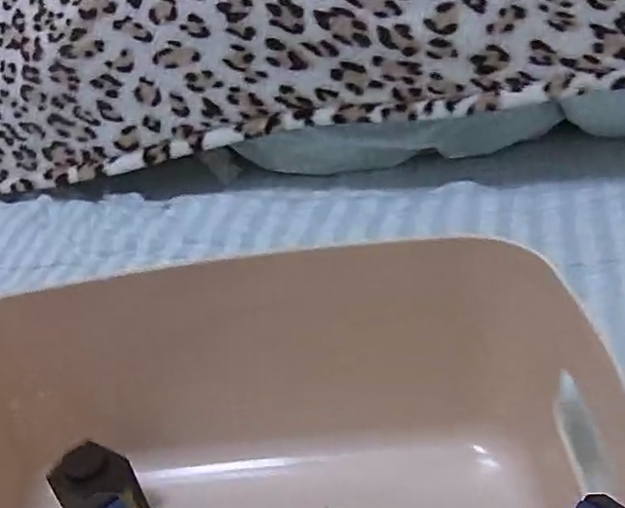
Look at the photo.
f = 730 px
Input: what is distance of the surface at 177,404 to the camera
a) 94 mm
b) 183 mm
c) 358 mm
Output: c
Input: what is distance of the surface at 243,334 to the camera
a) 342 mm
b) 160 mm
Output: a
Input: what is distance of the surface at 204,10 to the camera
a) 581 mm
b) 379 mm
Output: a
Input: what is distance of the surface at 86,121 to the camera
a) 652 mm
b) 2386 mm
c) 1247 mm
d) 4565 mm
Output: a
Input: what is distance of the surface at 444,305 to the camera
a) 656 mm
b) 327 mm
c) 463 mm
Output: b
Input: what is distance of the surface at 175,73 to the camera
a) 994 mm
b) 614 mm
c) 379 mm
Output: b
